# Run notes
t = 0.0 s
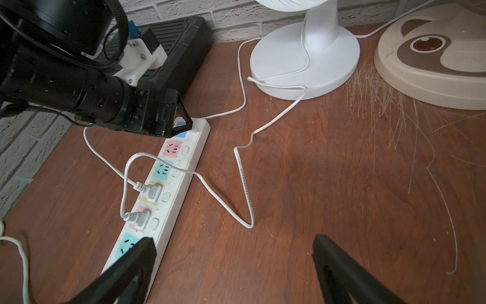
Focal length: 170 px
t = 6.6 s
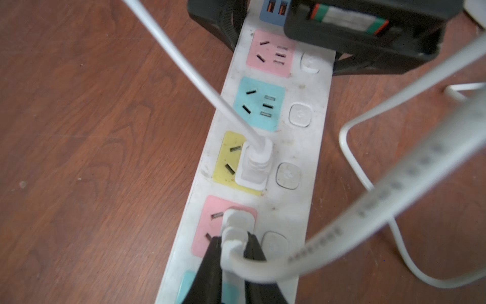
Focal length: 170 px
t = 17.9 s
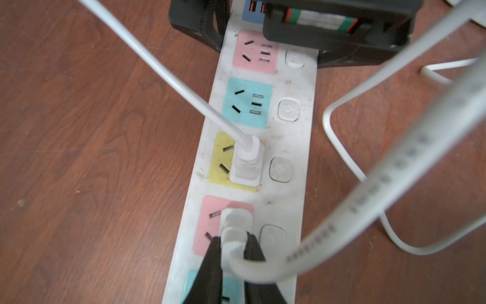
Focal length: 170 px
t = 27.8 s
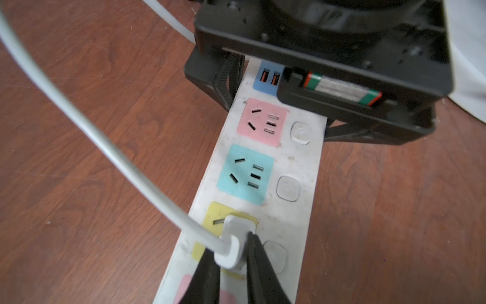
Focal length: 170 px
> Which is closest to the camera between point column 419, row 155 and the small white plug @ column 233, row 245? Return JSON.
{"estimate": "small white plug @ column 233, row 245"}
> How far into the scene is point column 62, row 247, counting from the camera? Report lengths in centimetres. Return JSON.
{"estimate_cm": 12.5}
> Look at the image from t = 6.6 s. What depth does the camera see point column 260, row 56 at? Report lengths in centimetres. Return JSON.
{"estimate_cm": 12.8}
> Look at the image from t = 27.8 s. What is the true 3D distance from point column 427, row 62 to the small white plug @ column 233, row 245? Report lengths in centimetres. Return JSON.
{"estimate_cm": 10.5}
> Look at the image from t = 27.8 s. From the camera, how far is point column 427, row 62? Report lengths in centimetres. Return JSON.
{"estimate_cm": 6.8}
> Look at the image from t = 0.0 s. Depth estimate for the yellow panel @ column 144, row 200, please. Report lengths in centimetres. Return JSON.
{"estimate_cm": 29.1}
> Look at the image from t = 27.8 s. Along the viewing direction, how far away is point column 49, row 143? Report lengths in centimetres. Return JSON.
{"estimate_cm": 14.9}
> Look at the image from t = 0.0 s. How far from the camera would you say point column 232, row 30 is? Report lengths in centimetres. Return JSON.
{"estimate_cm": 48.1}
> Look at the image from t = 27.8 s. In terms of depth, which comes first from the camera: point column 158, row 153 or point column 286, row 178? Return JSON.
{"estimate": "point column 286, row 178"}
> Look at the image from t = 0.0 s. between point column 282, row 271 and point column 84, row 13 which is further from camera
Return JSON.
{"estimate": "point column 282, row 271"}
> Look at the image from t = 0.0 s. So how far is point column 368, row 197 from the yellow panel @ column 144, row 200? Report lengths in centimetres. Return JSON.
{"estimate_cm": 34.0}
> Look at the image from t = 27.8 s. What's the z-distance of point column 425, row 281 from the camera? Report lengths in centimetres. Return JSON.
{"estimate_cm": 13.4}
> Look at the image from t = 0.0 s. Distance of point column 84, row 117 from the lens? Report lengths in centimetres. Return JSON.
{"estimate_cm": 20.8}
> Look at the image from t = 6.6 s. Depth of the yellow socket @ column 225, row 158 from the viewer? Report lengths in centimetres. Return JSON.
{"estimate_cm": 11.3}
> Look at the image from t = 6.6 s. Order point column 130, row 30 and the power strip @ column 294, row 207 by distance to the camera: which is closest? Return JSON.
{"estimate": "power strip @ column 294, row 207"}
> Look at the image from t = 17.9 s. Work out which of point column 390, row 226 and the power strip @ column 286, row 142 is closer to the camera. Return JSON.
{"estimate": "power strip @ column 286, row 142"}
